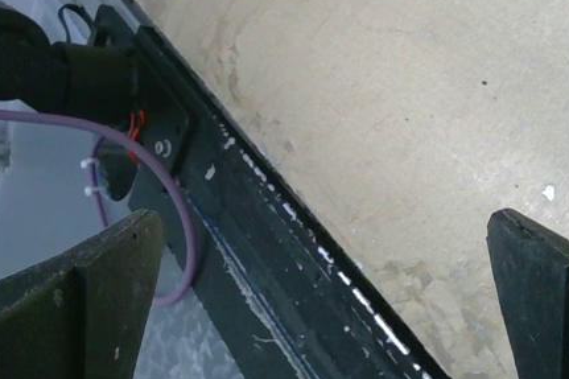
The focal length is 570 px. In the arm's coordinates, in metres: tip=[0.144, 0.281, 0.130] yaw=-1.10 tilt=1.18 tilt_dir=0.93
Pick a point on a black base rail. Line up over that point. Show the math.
Black base rail: pixel (288, 230)
Going straight down, the gripper lands at: (542, 214)
Offset right in the picture ≈ -0.157 m
Offset up in the picture ≈ -0.010 m
Picture right, in the arm's axes = (cos(yaw), sin(yaw)) = (cos(-1.10), sin(-1.10)) = (0.454, -0.891)
Picture up, in the arm's axes = (-sin(yaw), cos(yaw)) = (0.891, 0.454)
Move = offset right · picture right + offset up · picture up = -0.157 · (0.454, -0.891) + (-0.010) · (0.891, 0.454) = (-0.080, 0.135) m
Target = tip + move = (0.144, 0.281) + (-0.080, 0.135) = (0.064, 0.416) m
Distance to move = √((-0.080)² + 0.135²) = 0.157 m
Lined up to begin with (within 0.02 m)? 0.157 ≥ 0.02, so no
